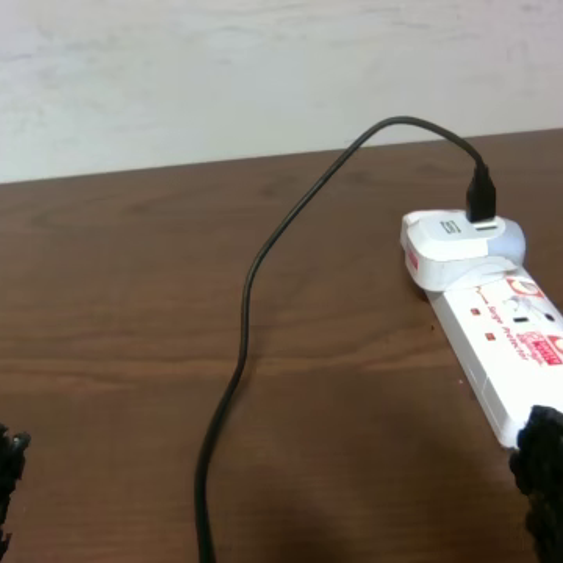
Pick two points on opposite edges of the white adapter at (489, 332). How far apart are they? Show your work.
True size ≈ 6.7 cm
Endpoints: (455, 351), (549, 301)
Size in the image = sqrt((549 - 455)^2 + (351 - 301)^2) = 106 px
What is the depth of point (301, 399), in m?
0.298
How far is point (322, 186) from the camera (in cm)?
51.9
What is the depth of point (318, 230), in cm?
45.1
